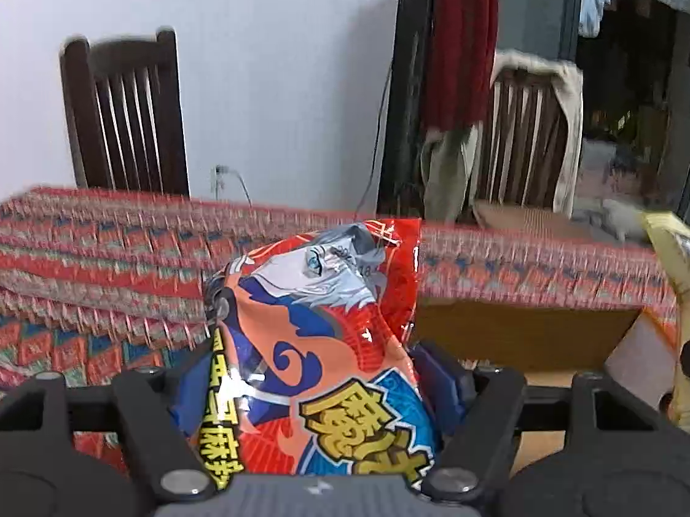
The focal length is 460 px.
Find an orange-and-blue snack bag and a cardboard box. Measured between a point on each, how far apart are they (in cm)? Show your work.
Orange-and-blue snack bag: pixel (312, 381), depth ≈ 12.4 cm
Cardboard box: pixel (550, 345), depth ≈ 33.0 cm
Offset across the image ≈ 19.3 cm
Depth offset = 33.0 - 12.4 = 20.6 cm
Distance = √(offset across the image² + depth offset²) = √(19.3² + 20.6²) = 28.2 cm
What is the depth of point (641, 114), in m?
3.092
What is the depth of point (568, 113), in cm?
136.8
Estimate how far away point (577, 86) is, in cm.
134.5
